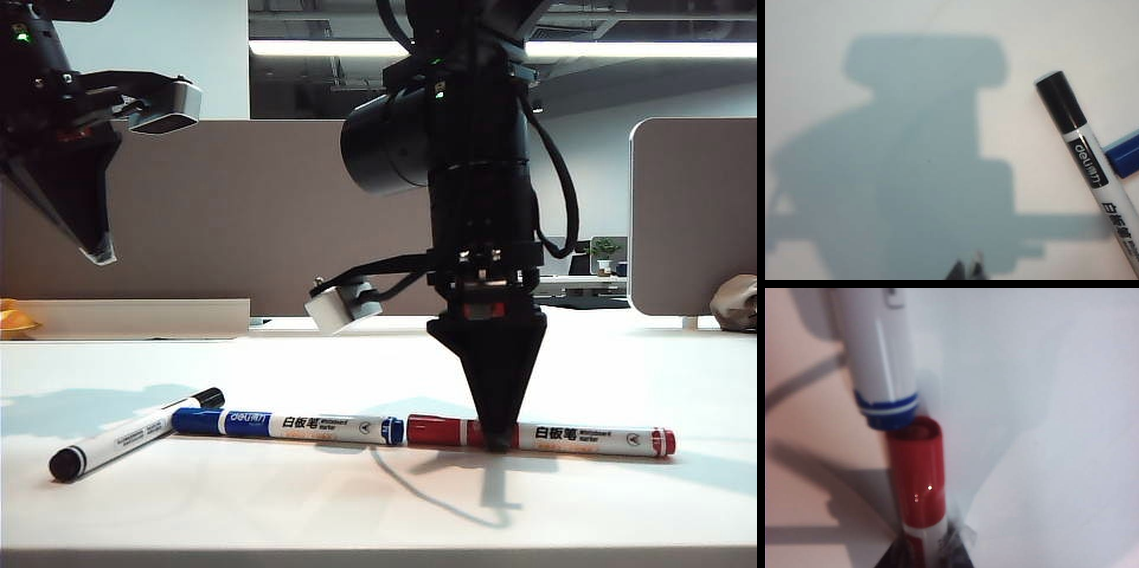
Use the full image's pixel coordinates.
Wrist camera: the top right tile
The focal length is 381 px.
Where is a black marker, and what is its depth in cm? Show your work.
Pixel: (1102, 200)
Opposite edges: (1099, 204), (1125, 190)
Size in pixels = √((1125 - 1099)² + (204 - 190)²) = 30 px
Actual size ≈ 1.5 cm
Depth = focal length · actual size / size in pixels = 381 · 1.5 / 30 = 19.1 cm
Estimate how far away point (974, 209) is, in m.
0.214
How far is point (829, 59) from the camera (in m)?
0.212
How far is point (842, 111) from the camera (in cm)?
21.3
